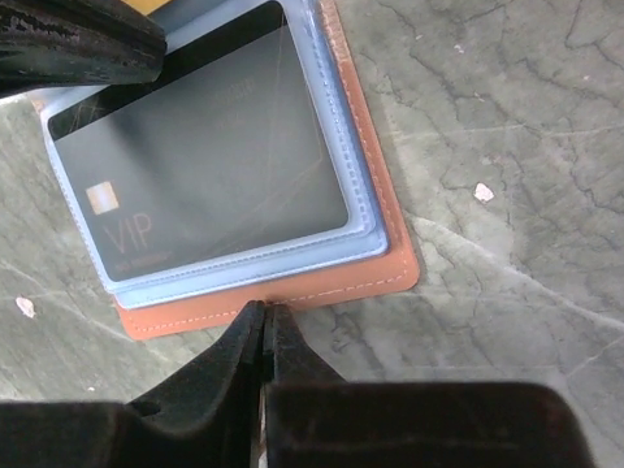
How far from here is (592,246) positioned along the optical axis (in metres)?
0.12

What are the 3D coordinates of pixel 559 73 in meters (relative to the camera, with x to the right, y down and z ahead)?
(0.051, -0.033, 0.108)

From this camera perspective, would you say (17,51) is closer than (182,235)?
Yes

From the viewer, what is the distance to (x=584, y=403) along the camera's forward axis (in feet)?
0.42

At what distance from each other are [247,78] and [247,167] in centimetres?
2.1

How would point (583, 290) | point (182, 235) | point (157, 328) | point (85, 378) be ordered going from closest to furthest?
point (583, 290), point (182, 235), point (157, 328), point (85, 378)

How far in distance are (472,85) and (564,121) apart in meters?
0.02

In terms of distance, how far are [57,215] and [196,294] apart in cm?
6.7

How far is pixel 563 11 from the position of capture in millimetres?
105

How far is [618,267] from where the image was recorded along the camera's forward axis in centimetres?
11.5

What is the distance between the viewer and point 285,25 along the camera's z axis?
0.12 m

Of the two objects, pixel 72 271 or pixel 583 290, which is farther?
pixel 72 271

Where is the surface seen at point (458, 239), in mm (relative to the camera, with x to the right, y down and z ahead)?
(36, 1, 127)

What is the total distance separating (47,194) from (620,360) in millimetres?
181

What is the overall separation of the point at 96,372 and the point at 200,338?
60 mm

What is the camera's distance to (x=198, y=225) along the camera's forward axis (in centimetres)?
14.2

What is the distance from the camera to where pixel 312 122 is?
120 millimetres

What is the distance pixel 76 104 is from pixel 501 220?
0.392 feet

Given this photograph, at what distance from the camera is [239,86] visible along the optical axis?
124 millimetres

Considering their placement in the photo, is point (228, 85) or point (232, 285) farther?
point (232, 285)

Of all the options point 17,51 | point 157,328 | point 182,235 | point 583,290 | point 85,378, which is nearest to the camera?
point 17,51

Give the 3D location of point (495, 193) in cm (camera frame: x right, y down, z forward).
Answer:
(4.2, -0.9, 12.0)

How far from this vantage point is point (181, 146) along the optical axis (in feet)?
0.44
